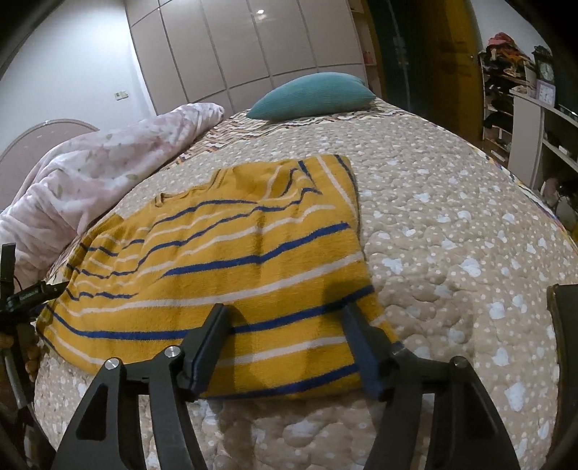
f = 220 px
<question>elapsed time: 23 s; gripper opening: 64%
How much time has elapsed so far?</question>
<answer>23 s</answer>
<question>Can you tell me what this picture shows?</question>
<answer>A yellow striped cloth lies on a bed with a speckled cover, with a teal pillow behind it and black gripper fingers in the foreground.</answer>
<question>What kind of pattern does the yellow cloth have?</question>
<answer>Navy and whitish stripes</answer>
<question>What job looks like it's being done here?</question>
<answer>Folding or handling a cloth item</answer>
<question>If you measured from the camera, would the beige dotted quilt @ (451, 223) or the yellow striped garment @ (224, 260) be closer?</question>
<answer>the yellow striped garment</answer>
